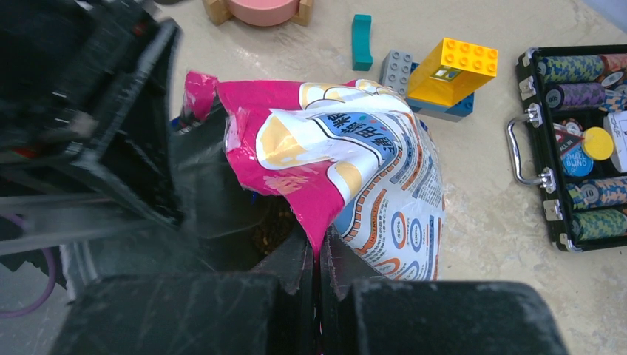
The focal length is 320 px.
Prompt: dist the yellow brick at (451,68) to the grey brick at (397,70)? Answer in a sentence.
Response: A string stretched from the yellow brick at (451,68) to the grey brick at (397,70) would measure 0.098 metres.

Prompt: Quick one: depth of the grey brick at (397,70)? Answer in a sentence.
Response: From the viewpoint of this photo, the grey brick at (397,70) is 0.431 metres away.

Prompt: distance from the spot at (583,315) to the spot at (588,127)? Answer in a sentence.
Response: The spot at (583,315) and the spot at (588,127) sit about 0.277 metres from each other.

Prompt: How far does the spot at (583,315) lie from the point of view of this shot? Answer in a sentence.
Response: The distance between the lens and the spot at (583,315) is 0.454 metres.

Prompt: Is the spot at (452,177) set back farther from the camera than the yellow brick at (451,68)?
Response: yes

